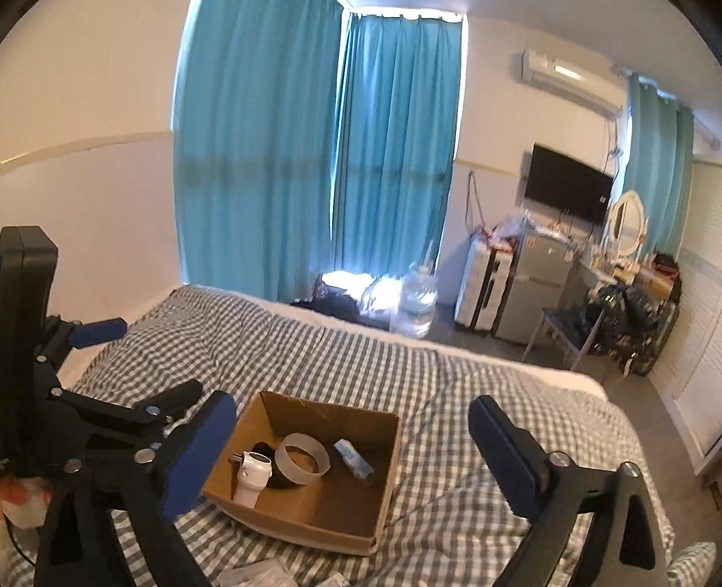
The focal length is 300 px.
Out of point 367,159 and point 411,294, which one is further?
point 367,159

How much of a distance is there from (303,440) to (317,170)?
2.032 m

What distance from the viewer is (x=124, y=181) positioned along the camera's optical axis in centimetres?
62.0

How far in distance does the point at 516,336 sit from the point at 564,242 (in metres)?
0.768

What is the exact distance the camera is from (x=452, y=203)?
7.054 ft

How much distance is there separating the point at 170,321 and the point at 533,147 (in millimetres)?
2349

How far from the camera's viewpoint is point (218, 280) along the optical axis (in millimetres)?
1314

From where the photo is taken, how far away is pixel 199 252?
1147mm

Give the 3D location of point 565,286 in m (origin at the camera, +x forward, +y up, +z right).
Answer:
(1.813, 0.075, 1.517)

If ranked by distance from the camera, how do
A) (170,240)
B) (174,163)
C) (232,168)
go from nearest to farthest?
(174,163) < (170,240) < (232,168)

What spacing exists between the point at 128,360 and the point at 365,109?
7.673 ft

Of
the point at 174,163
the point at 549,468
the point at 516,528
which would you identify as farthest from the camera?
the point at 174,163

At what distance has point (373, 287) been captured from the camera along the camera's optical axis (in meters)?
2.140

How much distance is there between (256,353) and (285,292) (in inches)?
53.29

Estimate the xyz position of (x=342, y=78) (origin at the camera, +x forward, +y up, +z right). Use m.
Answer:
(1.933, 1.744, -0.133)

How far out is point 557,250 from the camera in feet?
5.470

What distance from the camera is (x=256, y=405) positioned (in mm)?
406

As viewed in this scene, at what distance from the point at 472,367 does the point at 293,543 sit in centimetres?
48.1

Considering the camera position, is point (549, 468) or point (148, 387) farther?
point (148, 387)

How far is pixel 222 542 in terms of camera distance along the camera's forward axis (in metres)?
0.261

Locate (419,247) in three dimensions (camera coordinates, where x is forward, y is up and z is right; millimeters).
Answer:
(2431, 386, 489)

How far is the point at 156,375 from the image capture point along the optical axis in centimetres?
45.6

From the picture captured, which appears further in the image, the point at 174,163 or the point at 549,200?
the point at 549,200
